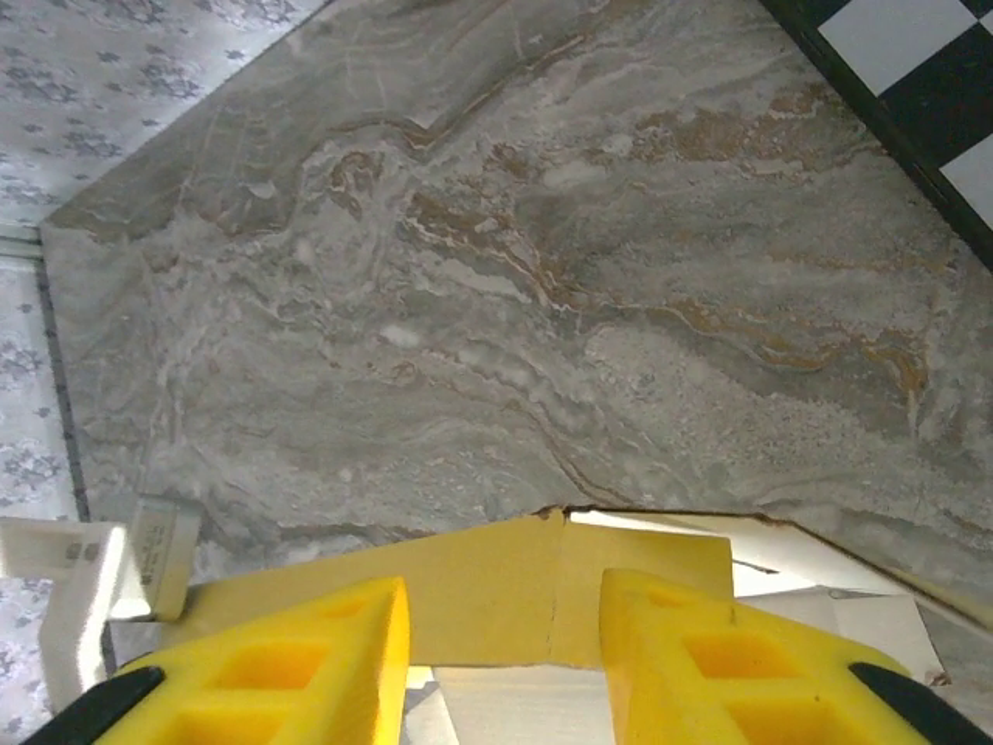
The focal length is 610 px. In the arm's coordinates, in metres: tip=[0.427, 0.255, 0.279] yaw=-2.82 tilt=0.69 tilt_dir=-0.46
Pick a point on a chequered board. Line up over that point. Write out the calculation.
Chequered board: at (908, 62)
Where the gripper would land: (553, 572)
Error right in the image ≈ 0.070 m
Error up in the image ≈ 0.161 m
Image right, in the arm's axes = (cos(yaw), sin(yaw)) = (cos(-2.82), sin(-2.82)) = (-0.949, -0.316)
Image up, in the arm's axes = (-sin(yaw), cos(yaw)) = (0.316, -0.949)
Move = error right × image right + error up × image up = 0.070 × (-0.949, -0.316) + 0.161 × (0.316, -0.949) = (-0.016, -0.175) m
Goal = tip + move = (0.427, 0.255) + (-0.016, -0.175) = (0.411, 0.080) m
Length of the move = √((-0.016)² + (-0.175)²) = 0.176 m
Lined up to begin with (within 0.02 m)? 0.176 ≥ 0.02, so no
